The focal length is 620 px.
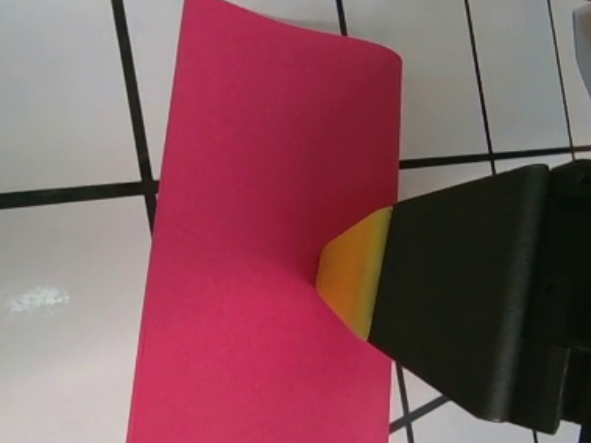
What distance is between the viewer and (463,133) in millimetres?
300

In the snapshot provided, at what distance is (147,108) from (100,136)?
1.8cm

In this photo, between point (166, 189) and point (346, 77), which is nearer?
point (166, 189)

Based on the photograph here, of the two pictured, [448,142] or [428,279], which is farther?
[448,142]

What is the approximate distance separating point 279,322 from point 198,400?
39mm

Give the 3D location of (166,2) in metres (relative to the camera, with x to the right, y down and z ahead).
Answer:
(-0.039, -0.066, 0.186)

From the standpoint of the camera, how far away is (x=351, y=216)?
0.23m

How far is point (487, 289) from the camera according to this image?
145mm

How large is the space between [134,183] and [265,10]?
0.277 ft

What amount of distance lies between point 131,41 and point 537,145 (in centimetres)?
25.4

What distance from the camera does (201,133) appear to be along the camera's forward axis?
18.9cm

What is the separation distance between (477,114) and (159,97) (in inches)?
7.22

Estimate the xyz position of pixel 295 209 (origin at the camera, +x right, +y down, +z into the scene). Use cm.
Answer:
(0.0, -0.4, 21.3)

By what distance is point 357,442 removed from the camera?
22.1 centimetres

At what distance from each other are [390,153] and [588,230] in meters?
0.12

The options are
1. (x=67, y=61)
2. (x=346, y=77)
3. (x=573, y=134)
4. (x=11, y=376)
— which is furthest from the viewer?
(x=573, y=134)

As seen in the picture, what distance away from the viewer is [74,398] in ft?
0.49

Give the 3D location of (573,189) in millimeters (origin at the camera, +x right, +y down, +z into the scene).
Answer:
(63, -7, 146)

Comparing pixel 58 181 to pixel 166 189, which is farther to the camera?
pixel 166 189

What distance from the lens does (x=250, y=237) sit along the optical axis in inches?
7.74

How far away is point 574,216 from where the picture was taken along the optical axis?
0.15m

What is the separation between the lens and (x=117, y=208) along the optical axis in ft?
0.54

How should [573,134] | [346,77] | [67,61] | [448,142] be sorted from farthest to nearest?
1. [573,134]
2. [448,142]
3. [346,77]
4. [67,61]
